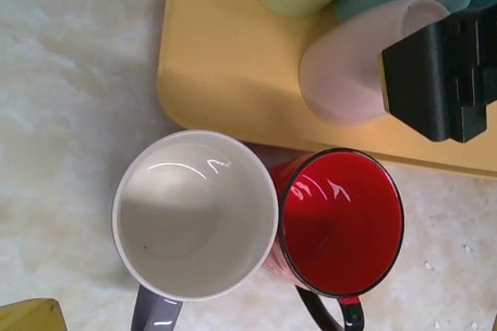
Input: Moving sideways at a steady speed, the red mug at column 342, row 220 would exit the picture quickest by heading which way, right or left?
Output: Right
Input: In a copy of this image mirrored top-to-bottom, is the red mug at column 342, row 220 to the left or right of the white mug at column 195, row 211?
Output: Right
